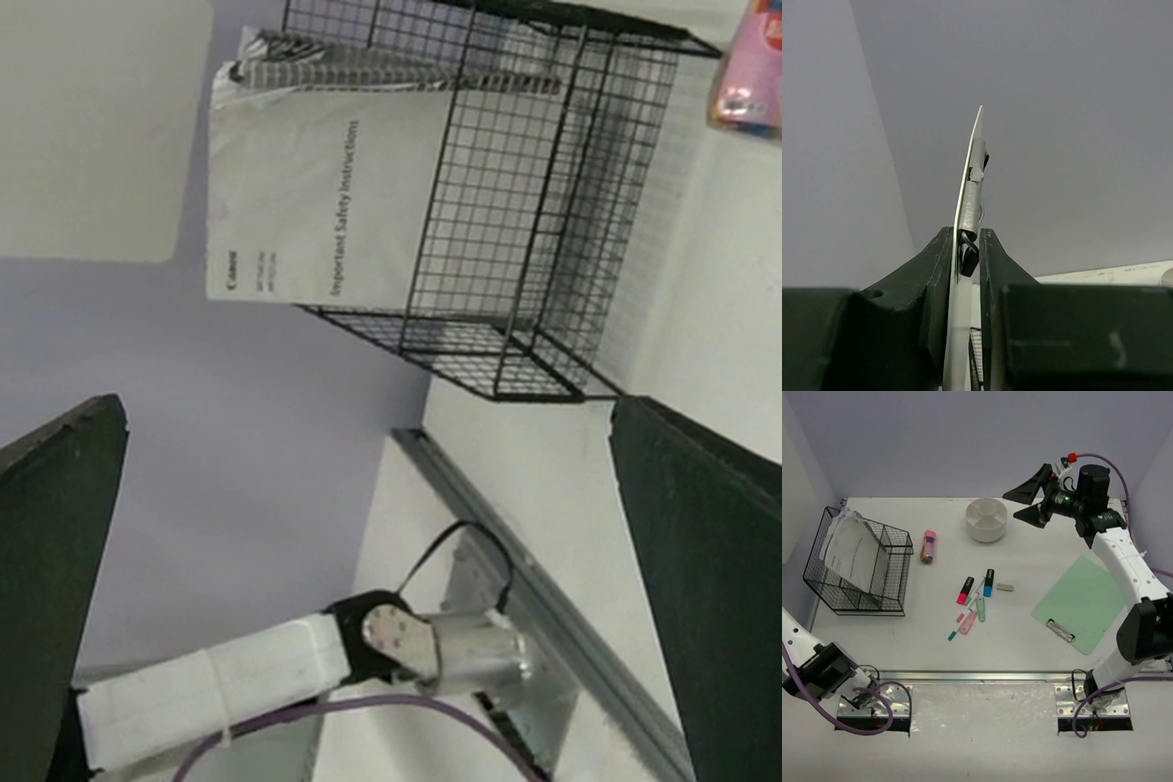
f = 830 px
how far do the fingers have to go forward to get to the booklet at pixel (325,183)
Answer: ~35.7 cm
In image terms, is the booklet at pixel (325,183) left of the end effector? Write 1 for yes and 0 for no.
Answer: 1
